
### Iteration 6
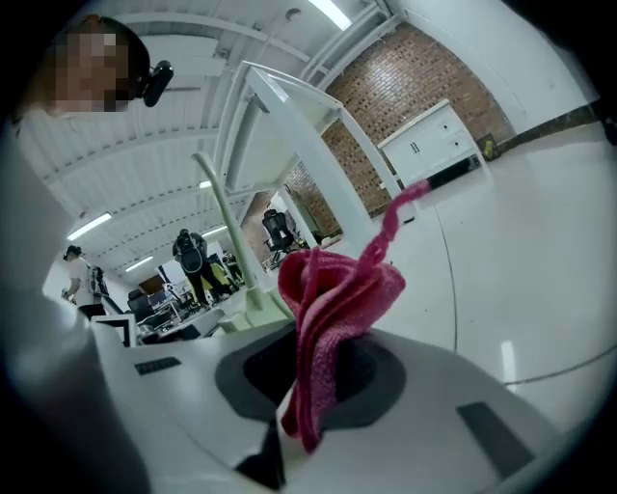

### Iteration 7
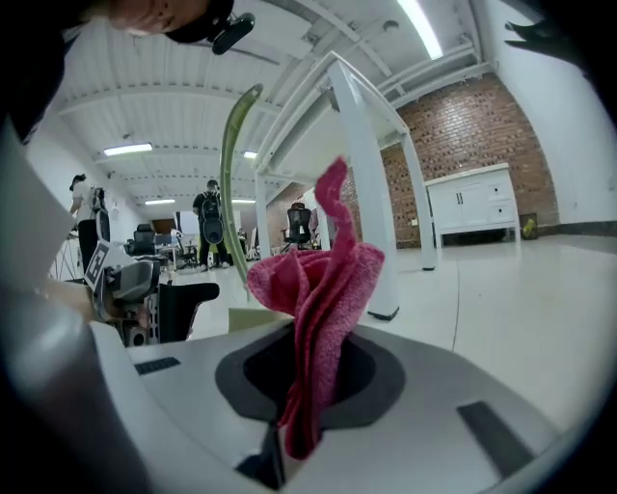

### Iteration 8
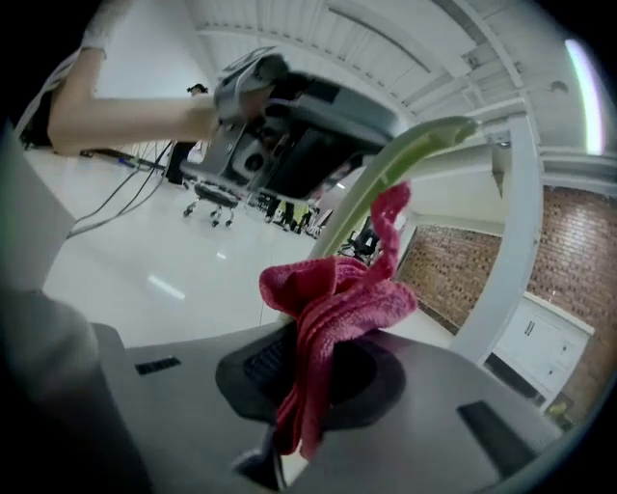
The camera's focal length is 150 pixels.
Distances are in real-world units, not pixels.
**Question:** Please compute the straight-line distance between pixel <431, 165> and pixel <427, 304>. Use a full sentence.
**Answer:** The straight-line distance between pixel <431, 165> and pixel <427, 304> is 2.3 m.

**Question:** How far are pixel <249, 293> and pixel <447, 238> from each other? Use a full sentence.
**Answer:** As the crow flies, pixel <249, 293> to pixel <447, 238> is 2.8 m.

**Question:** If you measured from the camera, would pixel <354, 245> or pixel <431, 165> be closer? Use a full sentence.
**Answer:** Checking pixel <354, 245> against pixel <431, 165>, the one with less depth is pixel <431, 165>.

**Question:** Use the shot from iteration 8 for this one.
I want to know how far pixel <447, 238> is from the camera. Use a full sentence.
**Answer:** The distance from the camera to pixel <447, 238> is 1.9 m.

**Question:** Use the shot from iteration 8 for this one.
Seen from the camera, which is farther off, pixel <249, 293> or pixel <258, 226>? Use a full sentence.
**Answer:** Between pixel <249, 293> and pixel <258, 226>, the object deeper in the scene is pixel <258, 226>.

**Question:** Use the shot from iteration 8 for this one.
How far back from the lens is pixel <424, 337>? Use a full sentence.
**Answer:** Pixel <424, 337> has a depth from the camera of 0.8 m.

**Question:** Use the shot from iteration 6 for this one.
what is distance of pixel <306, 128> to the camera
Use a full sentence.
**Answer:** In camera coordinates, pixel <306, 128> has a depth of 0.3 m.

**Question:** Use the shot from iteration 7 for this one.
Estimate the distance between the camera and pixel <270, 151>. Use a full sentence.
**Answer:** By my estimate, pixel <270, 151> is 0.7 m from the camera.

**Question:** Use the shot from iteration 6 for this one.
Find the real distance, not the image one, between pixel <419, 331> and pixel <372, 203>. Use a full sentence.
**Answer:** Pixel <372, 203> lies at a distance from pixel <419, 331> of about 2.4 m.

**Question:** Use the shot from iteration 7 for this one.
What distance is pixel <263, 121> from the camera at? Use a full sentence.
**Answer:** The distance between the camera and pixel <263, 121> comes out to 2.3 m.

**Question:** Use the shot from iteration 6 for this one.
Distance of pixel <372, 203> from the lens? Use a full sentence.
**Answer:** The distance between the lens and pixel <372, 203> is 2.2 m.

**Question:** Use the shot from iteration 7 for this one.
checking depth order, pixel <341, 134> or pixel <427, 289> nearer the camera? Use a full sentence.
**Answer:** Weighing pixel <341, 134> against pixel <427, 289> for camera distance, the nearer is pixel <427, 289>.

